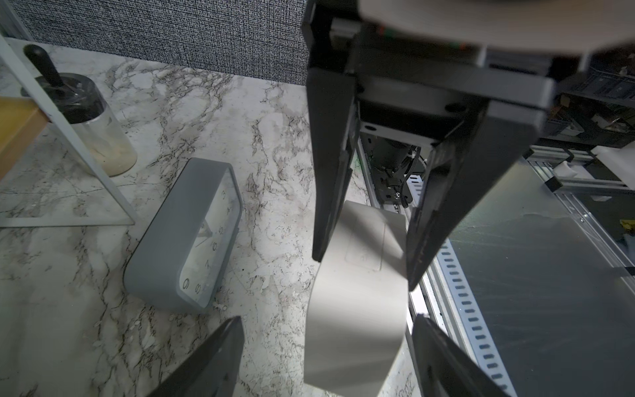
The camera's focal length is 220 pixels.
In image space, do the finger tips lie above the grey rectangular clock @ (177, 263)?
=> No.
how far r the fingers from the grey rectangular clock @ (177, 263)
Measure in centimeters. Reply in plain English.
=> Measured at the fingertips, my distance to the grey rectangular clock @ (177, 263) is 15.1 centimeters.
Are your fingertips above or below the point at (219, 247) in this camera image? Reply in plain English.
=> In the camera image, the fingertips are below the point at (219, 247).
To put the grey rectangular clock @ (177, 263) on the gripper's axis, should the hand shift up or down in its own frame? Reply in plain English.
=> For pointing at the grey rectangular clock @ (177, 263), the required vertical shift in gripper coordinates is down.
